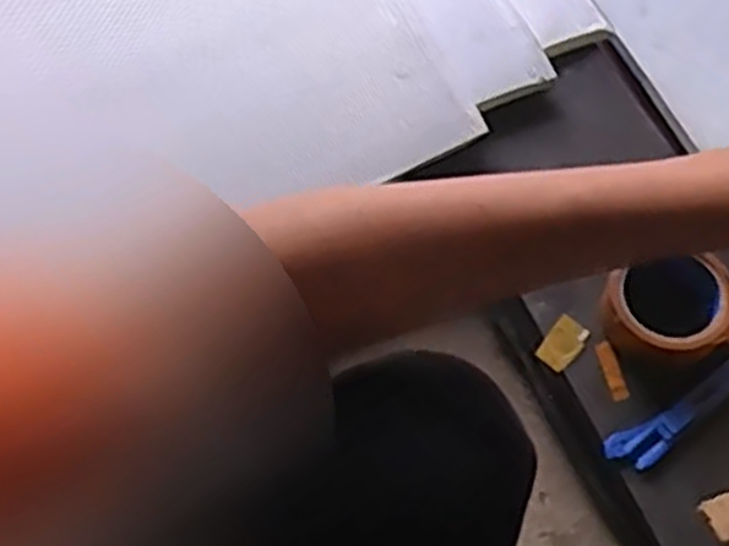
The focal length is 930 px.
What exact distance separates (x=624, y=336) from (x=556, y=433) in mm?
97

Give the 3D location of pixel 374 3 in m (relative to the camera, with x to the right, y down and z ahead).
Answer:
(0.009, -0.242, 0.827)

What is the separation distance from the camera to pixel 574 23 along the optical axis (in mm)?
843

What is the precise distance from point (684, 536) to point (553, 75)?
407 mm

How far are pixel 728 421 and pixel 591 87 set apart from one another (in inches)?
12.61

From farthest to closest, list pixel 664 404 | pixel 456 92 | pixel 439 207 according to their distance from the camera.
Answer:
pixel 456 92
pixel 664 404
pixel 439 207

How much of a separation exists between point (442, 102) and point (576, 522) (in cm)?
37.2

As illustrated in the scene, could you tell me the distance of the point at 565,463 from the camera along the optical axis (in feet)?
2.452

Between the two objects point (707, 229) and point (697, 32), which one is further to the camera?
point (697, 32)

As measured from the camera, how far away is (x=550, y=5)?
852 millimetres

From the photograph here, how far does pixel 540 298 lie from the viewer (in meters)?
0.754

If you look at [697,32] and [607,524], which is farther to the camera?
[697,32]

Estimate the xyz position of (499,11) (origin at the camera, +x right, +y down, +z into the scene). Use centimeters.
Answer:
(12.2, -23.6, 83.2)

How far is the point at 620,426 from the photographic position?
27.51 inches

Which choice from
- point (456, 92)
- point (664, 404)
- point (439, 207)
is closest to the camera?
point (439, 207)

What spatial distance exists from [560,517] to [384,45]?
0.429 meters

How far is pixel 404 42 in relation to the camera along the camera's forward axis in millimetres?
815

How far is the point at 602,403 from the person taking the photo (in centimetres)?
70.9

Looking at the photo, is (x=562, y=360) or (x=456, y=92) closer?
(x=562, y=360)

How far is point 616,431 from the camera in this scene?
0.696m

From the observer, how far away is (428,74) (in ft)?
2.670

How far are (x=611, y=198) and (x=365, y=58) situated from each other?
1.740 ft

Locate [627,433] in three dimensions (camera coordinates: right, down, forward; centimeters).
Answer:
(19.9, 12.2, 69.4)
